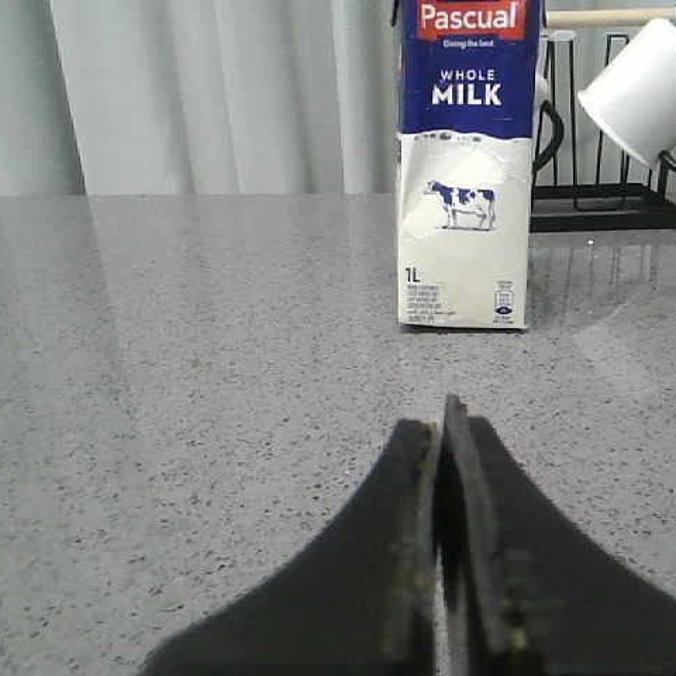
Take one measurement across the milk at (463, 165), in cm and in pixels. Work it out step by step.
Actual size ≈ 7.2 cm
Opposite edges: (397, 166), (532, 164)
Size in the image = √((532 - 397)² + (166 - 164)²) = 135 px
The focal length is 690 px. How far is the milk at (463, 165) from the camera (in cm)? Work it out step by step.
Depth = focal length · actual size / size in the image = 690 · 7.2 / 135 = 36.8 cm
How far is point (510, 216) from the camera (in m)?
0.373
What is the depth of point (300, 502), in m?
0.262
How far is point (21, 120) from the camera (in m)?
0.761
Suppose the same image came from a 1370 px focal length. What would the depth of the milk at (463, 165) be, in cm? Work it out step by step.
Depth = focal length · actual size / size in the image = 1370 · 7.2 / 135 = 73.1 cm
